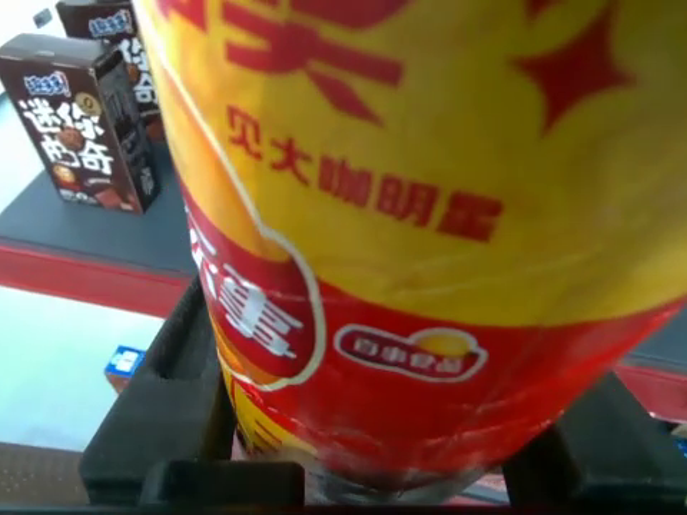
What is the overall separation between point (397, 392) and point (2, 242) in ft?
1.48

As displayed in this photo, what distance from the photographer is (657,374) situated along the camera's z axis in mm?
361

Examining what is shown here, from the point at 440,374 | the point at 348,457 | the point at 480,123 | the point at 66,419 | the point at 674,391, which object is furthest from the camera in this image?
the point at 66,419

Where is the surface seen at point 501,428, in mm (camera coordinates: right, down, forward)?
(25, 27, 76)

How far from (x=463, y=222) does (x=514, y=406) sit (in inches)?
1.48

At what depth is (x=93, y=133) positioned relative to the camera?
36.2cm

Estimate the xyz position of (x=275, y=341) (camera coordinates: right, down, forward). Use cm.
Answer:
(-1.0, 1.2, 6.7)

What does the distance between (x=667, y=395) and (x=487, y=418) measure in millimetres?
378

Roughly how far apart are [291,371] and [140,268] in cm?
35.5

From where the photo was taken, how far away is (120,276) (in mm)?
384

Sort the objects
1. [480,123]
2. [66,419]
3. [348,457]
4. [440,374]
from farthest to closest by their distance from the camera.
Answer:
[66,419], [348,457], [440,374], [480,123]

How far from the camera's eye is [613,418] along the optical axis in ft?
0.30

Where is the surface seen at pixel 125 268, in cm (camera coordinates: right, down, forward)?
(-18.1, 0.9, 38.5)

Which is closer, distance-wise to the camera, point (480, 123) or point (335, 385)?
point (480, 123)

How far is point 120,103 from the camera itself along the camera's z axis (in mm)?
358

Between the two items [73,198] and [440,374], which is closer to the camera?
[440,374]

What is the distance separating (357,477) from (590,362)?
0.05 m

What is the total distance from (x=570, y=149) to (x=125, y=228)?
0.43 metres

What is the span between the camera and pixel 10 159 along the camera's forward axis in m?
1.65

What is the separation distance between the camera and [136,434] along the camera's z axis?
8.0cm

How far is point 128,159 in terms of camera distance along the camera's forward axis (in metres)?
0.38

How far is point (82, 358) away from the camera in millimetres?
1269

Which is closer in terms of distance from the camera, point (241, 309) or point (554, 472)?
point (241, 309)
